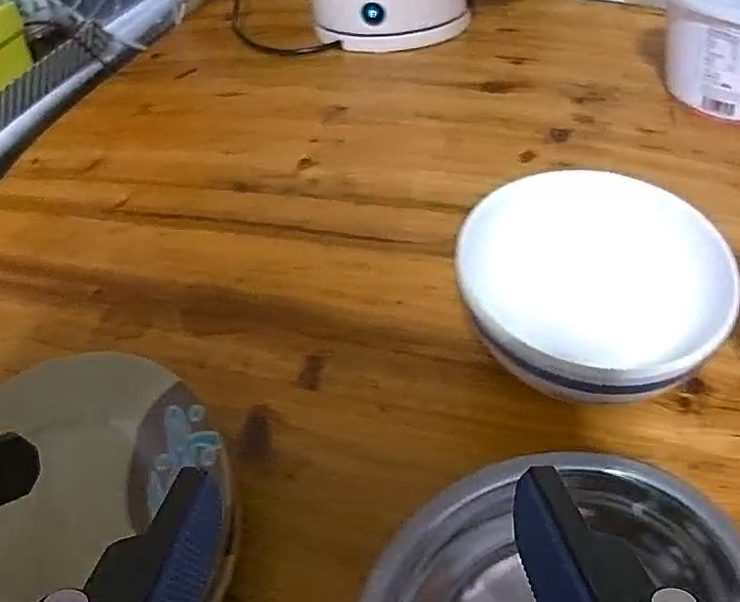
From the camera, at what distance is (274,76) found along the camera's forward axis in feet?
1.624

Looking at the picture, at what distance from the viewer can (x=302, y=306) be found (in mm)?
310

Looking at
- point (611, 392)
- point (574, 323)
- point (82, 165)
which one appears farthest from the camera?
point (82, 165)

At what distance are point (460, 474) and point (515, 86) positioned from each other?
1.025 feet

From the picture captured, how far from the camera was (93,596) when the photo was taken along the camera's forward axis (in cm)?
7.3

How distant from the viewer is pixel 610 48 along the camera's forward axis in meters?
0.481

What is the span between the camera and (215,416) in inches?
10.67

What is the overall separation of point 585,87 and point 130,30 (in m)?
0.533

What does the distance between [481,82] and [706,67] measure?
16.9 centimetres

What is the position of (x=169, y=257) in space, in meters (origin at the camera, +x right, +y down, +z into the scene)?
(-0.115, -0.025, 0.350)

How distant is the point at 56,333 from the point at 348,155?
0.210 metres

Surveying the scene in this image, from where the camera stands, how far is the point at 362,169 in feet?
1.263

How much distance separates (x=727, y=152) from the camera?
365 mm

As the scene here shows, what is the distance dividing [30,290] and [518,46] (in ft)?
1.369

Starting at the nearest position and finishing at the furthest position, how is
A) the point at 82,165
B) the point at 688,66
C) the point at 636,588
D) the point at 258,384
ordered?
the point at 636,588 → the point at 258,384 → the point at 688,66 → the point at 82,165

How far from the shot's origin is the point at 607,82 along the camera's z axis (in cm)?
43.6

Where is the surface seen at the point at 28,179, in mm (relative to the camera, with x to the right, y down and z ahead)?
(-271, -98, 443)

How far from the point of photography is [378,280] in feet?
1.039

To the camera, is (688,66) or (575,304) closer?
(575,304)

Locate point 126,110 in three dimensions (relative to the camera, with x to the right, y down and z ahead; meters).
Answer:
(-0.209, -0.165, 0.497)

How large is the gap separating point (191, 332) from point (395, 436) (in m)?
0.120

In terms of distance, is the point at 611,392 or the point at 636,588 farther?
the point at 611,392

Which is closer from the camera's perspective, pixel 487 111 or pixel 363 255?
pixel 363 255
